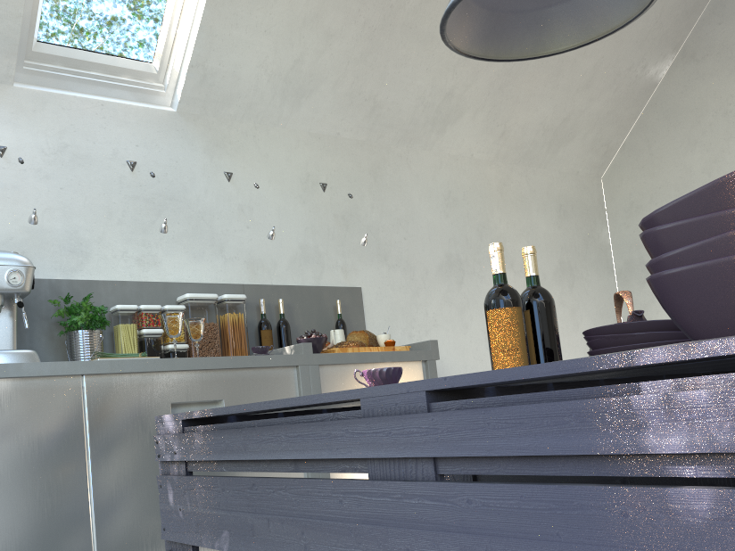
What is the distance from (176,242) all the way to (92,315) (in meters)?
0.74

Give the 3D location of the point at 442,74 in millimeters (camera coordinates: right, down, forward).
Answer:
(441, -1163, 4714)

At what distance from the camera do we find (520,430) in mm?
805

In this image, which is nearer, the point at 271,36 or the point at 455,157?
the point at 271,36

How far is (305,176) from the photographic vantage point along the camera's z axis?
437 cm

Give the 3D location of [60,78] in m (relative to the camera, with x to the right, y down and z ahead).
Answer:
(-1.43, -0.92, 3.63)

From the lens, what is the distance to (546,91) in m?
5.25

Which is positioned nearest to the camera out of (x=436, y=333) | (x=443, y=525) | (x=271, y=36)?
(x=443, y=525)

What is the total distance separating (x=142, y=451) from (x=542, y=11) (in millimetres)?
2085

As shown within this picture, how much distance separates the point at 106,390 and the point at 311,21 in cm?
221

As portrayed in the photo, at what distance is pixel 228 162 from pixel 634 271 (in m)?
3.23

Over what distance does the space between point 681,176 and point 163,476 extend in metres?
4.97

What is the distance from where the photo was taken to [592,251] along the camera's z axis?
231 inches

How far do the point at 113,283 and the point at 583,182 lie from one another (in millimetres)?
3738

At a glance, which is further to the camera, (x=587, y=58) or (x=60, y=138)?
(x=587, y=58)

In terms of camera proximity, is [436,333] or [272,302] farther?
[436,333]

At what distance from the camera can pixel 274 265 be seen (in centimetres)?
412

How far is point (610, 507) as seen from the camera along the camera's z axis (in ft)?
2.35

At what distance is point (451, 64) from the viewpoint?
4.71 m

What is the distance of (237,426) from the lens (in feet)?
4.22

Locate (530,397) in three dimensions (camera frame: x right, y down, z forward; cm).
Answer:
(16, 13, 81)

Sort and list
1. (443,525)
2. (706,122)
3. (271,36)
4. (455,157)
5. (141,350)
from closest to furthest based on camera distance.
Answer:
(443,525)
(141,350)
(271,36)
(455,157)
(706,122)

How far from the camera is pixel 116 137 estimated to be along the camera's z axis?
146 inches
